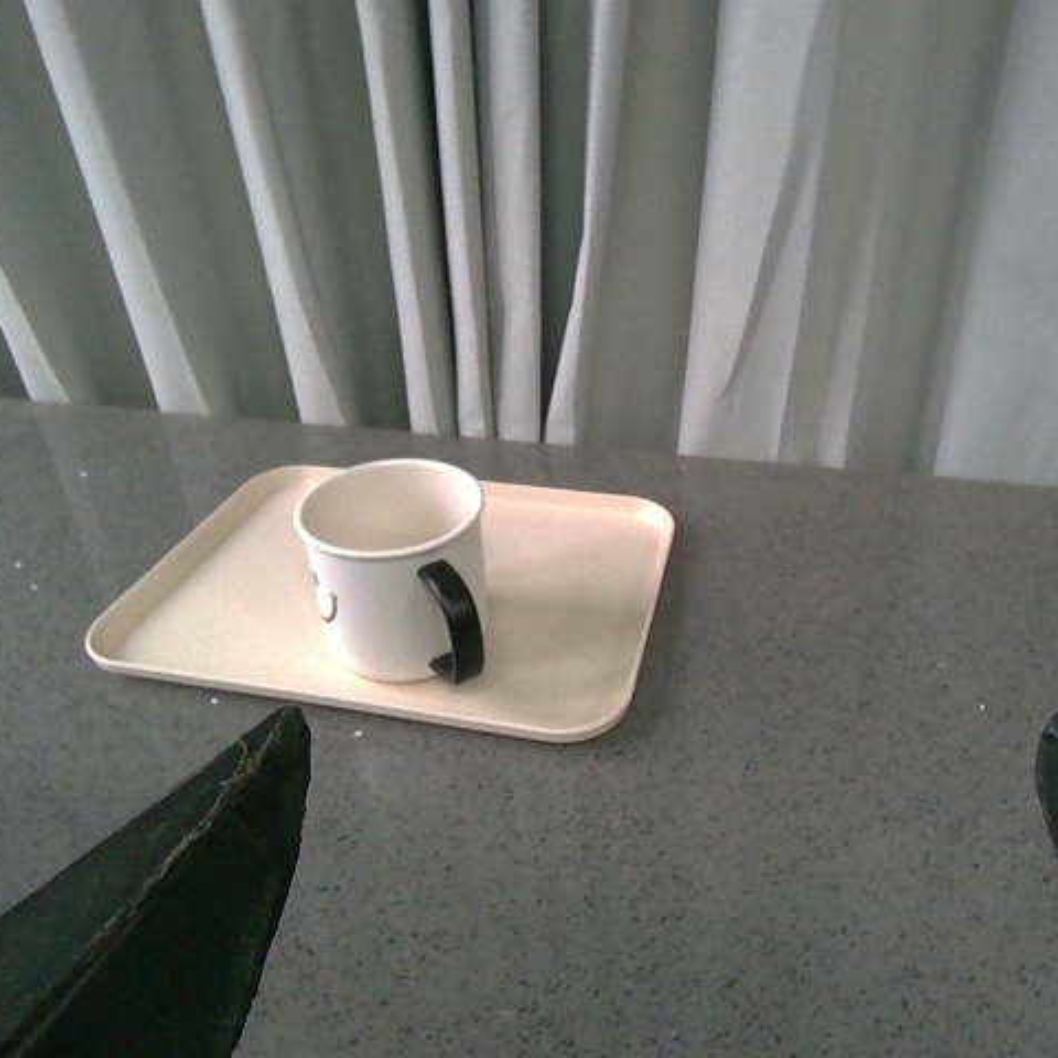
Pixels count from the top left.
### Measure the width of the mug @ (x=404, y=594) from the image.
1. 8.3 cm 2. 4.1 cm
1

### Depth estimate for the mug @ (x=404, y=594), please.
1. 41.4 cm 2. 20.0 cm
1

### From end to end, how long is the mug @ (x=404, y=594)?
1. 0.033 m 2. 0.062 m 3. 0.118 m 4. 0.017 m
3

